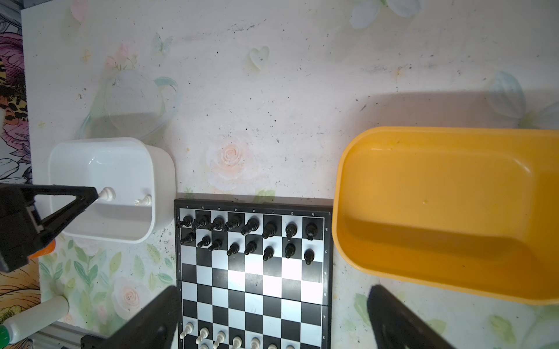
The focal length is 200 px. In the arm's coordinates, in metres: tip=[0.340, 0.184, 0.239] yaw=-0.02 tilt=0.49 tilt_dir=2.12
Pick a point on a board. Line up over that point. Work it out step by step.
Board: pixel (249, 297)
Where the gripper would land: (310, 210)
Error right in the image ~ -0.100 m
Error up in the image ~ -0.143 m
Image right, in the arm's axes = (cos(yaw), sin(yaw)) = (cos(-0.02), sin(-0.02)) = (1.000, -0.020)
Image up, in the arm's axes = (-sin(yaw), cos(yaw)) = (0.020, 1.000)
Move = error right * image right + error up * image up = -0.100 * (1.000, -0.020) + (-0.143) * (0.020, 1.000) = (-0.103, -0.141) m
New position = tip + move = (0.340, 0.184) + (-0.103, -0.141) = (0.237, 0.043) m
Length of the move = sqrt((-0.103)**2 + (-0.141)**2) = 0.175 m
Already lined up (within 0.02 m)? 0.175 >= 0.02, so no
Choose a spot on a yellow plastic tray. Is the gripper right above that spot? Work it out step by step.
Yellow plastic tray: pixel (447, 199)
Where the gripper would land: (310, 210)
Error right in the image ~ 0.182 m
Error up in the image ~ 0.021 m
Image right, in the arm's axes = (cos(yaw), sin(yaw)) = (cos(-0.02), sin(-0.02)) = (1.000, -0.020)
Image up, in the arm's axes = (-sin(yaw), cos(yaw)) = (0.020, 1.000)
Move = error right * image right + error up * image up = 0.182 * (1.000, -0.020) + 0.021 * (0.020, 1.000) = (0.182, 0.017) m
New position = tip + move = (0.340, 0.184) + (0.182, 0.017) = (0.522, 0.201) m
Length of the move = sqrt(0.182**2 + 0.017**2) = 0.183 m
Lined up (within 0.02 m)? 0.183 >= 0.02, so no
